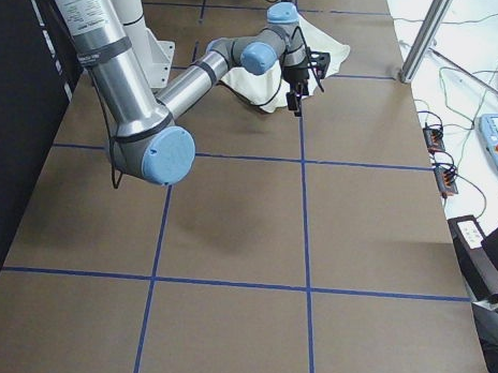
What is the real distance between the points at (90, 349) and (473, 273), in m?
1.01
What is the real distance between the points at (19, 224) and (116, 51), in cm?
70.6
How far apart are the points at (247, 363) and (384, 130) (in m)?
0.84
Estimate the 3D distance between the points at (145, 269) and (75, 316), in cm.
19.6
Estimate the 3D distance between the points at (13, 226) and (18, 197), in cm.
8.8
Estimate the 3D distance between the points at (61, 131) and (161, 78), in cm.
38.5
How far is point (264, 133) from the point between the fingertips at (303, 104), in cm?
16.5
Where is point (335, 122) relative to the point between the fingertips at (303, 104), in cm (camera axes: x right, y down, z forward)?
13.1, 4.2, 12.1
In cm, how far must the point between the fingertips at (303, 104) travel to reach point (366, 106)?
29.8
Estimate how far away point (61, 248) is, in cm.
106.7
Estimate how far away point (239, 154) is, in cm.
125.2
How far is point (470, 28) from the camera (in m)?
1.79
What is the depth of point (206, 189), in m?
1.18
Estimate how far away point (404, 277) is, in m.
1.02
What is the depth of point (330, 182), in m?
1.19
